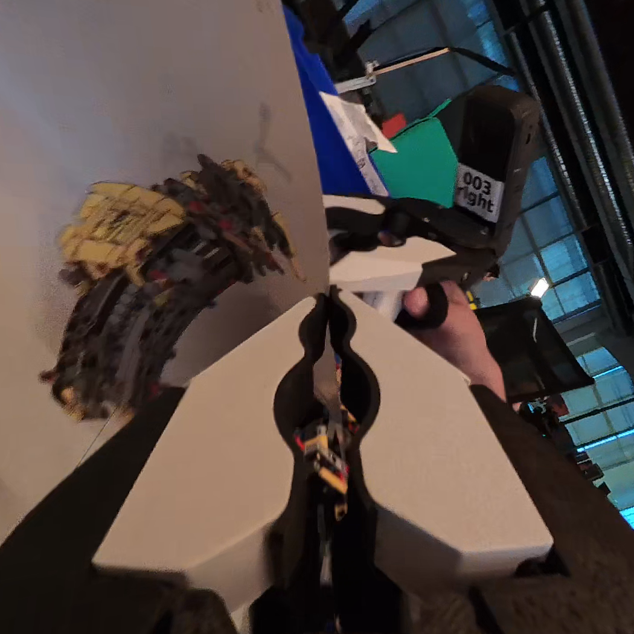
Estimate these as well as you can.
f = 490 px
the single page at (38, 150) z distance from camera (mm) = 177
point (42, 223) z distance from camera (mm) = 190
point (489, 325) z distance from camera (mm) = 1557
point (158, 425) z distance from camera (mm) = 86
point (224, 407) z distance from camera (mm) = 90
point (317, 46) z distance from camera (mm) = 3849
